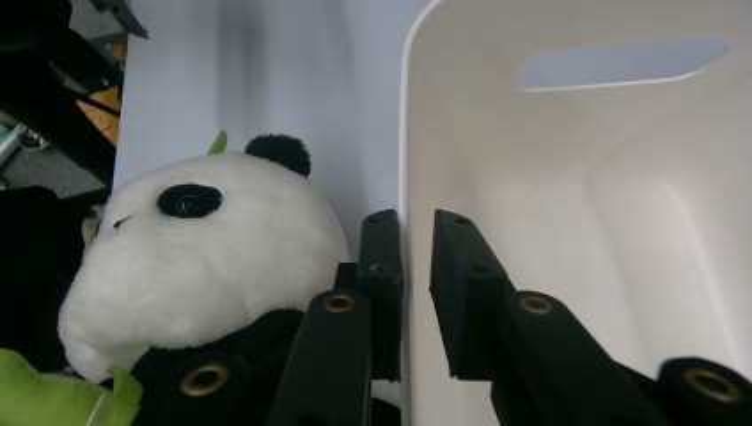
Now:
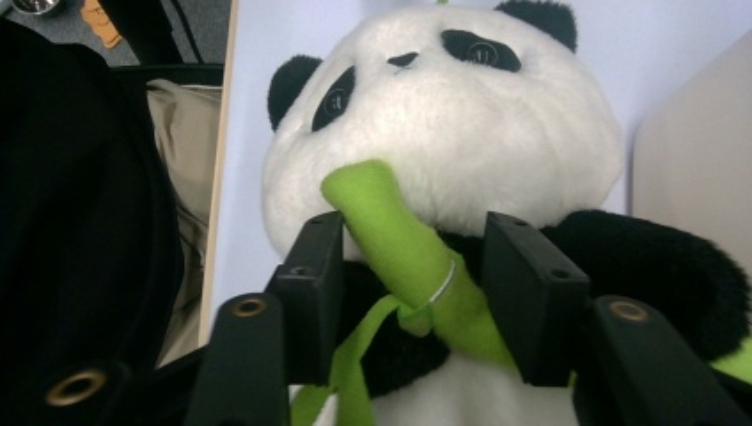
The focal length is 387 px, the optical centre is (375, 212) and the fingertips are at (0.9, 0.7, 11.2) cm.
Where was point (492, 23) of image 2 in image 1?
[208, 174]
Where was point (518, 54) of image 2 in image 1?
[222, 195]
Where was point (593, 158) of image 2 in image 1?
[266, 271]
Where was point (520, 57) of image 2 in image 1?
[222, 198]
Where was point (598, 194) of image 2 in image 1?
[288, 292]
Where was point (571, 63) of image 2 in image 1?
[270, 191]
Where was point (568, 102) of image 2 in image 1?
[239, 232]
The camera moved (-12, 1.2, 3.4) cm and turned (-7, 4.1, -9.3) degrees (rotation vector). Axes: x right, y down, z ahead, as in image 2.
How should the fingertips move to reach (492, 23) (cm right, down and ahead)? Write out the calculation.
Same point in image 1: (208, 174)
Lens distortion: small
With the camera's turn undone = (208, 174) rotated by (7, -4.1, 9.3) degrees = (182, 93)
Shift in x = 182 - 492 = -310 px
Pixels from centre = 182 - 375 = -193 px
Depth = (focal length * move right - pixels from centre * move ahead) / shift = (387 * (-12) - (-193) * 3.4) / (-310) = (-4644 - (-656.2)) / (-310) = -3987.8 / (-310) = 12.9 cm
Right of the camera = (x - centre x) * depth / focal length = (492 - 375) * 12.9 / 387 = 3.9 cm
Down from the camera = (y - centre y) * depth / focal length = (23 - 212) * 12.9 / 387 = -6.3 cm
Offset = (right, down, depth) - fingertips = (3.9, -6.3, 12.9) - (0.9, 0.7, 11.2) = (3.0, -7.0, 1.7) cm
If I closed now, would that point be between the fingertips? no
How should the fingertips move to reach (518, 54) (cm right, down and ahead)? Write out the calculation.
Same point in image 1: (222, 195)
Lens distortion: small
With the camera's turn undone = (222, 195) rotated by (7, -4.1, 9.3) degrees = (195, 118)
Shift in x = 195 - 518 = -323 px
Pixels from centre = 195 - 375 = -180 px
Depth = (focal length * move right - pixels from centre * move ahead) / shift = (387 * (-12) - (-180) * 3.4) / (-323) = (-4644 - (-612)) / (-323) = -4032 / (-323) = 12.5 cm
Right of the camera = (x - centre x) * depth / focal length = (518 - 375) * 12.5 / 387 = 4.6 cm
Down from the camera = (y - centre y) * depth / focal length = (54 - 212) * 12.5 / 387 = -5.1 cm
Offset = (right, down, depth) - fingertips = (4.6, -5.1, 12.5) - (0.9, 0.7, 11.2) = (3.7, -5.8, 1.3) cm
If I closed now, would that point be between the fingertips? no
